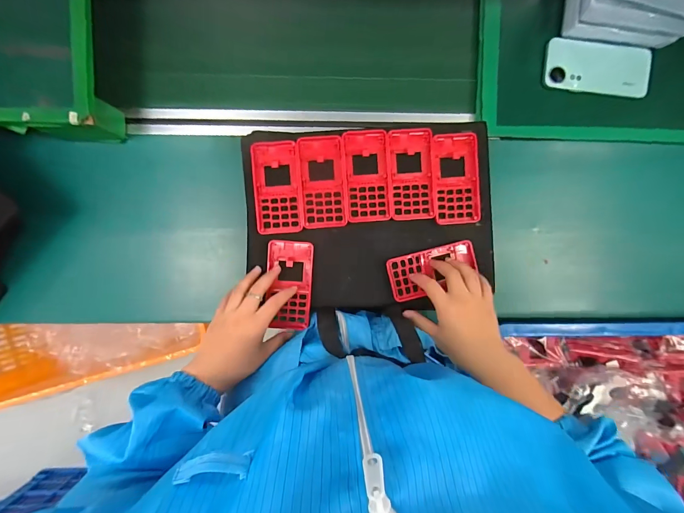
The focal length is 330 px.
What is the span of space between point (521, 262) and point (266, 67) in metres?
0.809

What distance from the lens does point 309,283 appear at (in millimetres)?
460

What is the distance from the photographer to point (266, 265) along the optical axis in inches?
17.82

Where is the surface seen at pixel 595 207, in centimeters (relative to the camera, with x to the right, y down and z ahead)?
(55.8, -10.9, 71.8)

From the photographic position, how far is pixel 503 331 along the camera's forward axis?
0.514 meters

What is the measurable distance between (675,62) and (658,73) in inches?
1.10

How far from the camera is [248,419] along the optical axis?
22.7cm

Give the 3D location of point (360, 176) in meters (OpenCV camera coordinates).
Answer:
(0.026, -0.113, 0.457)

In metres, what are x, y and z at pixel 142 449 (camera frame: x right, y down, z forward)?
(-0.182, 0.175, 0.297)

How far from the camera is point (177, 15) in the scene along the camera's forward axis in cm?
52.6

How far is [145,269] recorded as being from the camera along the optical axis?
0.690 meters

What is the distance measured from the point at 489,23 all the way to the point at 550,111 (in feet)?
0.737

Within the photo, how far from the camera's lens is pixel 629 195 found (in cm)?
65.1

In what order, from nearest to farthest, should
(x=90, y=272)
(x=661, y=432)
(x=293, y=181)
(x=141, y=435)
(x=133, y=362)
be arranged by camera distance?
(x=141, y=435), (x=293, y=181), (x=661, y=432), (x=90, y=272), (x=133, y=362)

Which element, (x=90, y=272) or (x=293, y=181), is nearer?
(x=293, y=181)

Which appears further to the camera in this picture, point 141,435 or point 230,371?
point 230,371

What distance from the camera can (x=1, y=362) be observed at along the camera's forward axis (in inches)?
37.05

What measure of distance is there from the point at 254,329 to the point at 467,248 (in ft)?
1.017

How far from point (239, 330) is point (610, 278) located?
81.0 centimetres

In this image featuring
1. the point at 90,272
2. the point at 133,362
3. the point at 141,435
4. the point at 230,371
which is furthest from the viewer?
the point at 133,362

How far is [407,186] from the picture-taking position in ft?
1.510

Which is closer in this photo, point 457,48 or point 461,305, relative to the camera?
point 461,305

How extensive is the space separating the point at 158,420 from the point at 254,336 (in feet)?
0.426
